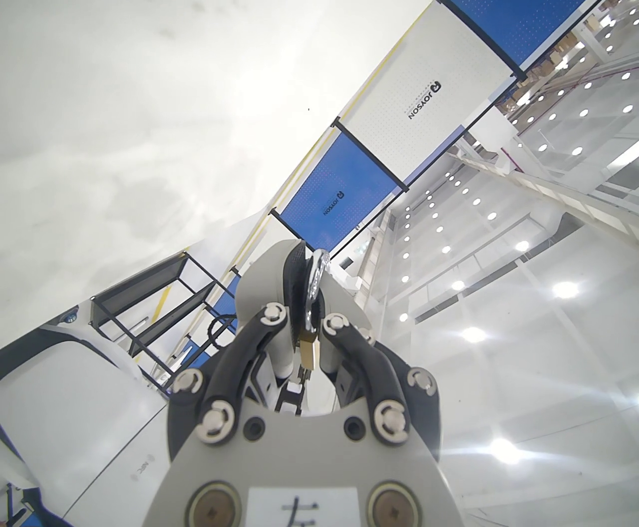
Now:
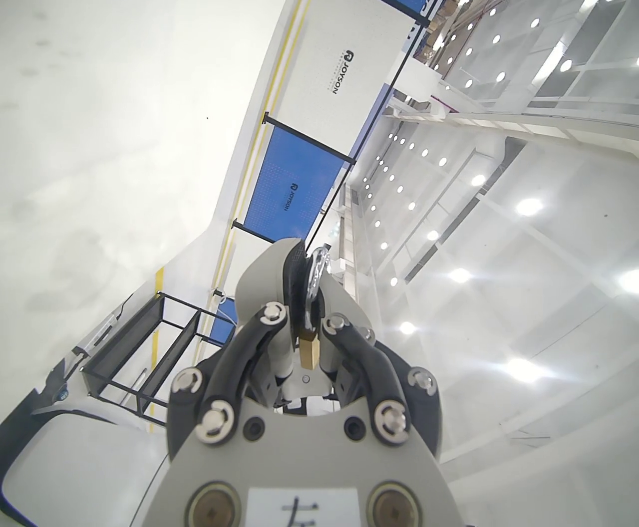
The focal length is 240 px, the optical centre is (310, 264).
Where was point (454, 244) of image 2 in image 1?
[477, 301]
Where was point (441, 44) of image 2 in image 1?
[526, 101]
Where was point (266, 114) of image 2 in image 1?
[337, 118]
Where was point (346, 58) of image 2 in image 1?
[432, 88]
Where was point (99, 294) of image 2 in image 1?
[153, 242]
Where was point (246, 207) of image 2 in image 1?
[288, 200]
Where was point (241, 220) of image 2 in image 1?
[280, 211]
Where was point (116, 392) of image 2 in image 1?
[115, 329]
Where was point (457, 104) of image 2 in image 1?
[524, 164]
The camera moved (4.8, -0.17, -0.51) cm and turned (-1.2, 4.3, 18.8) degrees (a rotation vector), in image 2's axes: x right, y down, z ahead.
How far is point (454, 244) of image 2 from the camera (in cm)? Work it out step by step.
In image 1: (477, 301)
Lens distortion: small
Corrected for the turn = (477, 301) rotated by (1.2, -4.3, -18.8) degrees = (454, 244)
Shift in x = 454 − 454 = 0 px, too small to triangulate
Depth ≈ 903.3 cm
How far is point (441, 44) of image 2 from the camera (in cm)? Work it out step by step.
In image 1: (526, 101)
Lens distortion: too large to triangulate
Depth ≈ 1027.8 cm
